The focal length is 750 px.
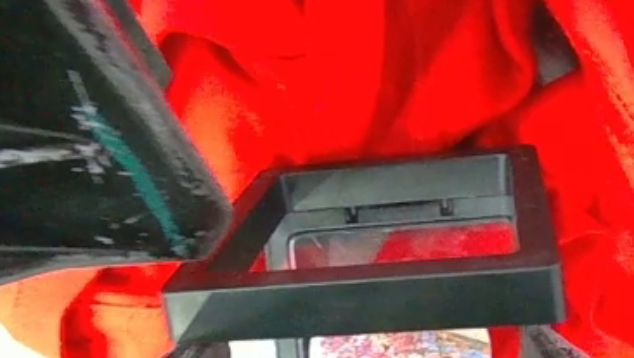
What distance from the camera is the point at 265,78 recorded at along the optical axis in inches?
7.34

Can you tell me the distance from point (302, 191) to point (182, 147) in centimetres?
7.4

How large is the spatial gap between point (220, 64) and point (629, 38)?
9.5cm

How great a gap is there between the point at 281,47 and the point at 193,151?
7.5cm

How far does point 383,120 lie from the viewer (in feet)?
0.605

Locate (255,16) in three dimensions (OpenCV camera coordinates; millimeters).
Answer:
(-14, -39, 189)

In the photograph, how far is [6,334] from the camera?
22.2 centimetres

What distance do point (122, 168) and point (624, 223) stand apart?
0.117 metres

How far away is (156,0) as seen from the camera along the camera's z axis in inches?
7.42

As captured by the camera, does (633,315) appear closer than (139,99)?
No

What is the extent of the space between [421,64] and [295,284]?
0.081m

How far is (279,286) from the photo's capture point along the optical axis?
4.92 inches

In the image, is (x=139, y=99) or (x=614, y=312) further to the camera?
(x=614, y=312)

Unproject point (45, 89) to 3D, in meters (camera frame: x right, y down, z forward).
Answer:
(-0.032, -0.010, 0.094)

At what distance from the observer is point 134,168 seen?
4.32 inches

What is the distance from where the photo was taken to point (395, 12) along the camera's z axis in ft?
0.594

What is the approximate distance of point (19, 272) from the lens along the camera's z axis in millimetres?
110

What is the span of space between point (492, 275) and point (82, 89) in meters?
0.065

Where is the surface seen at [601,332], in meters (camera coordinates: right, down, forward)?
(0.067, 0.036, 0.168)

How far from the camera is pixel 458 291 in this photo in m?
0.118
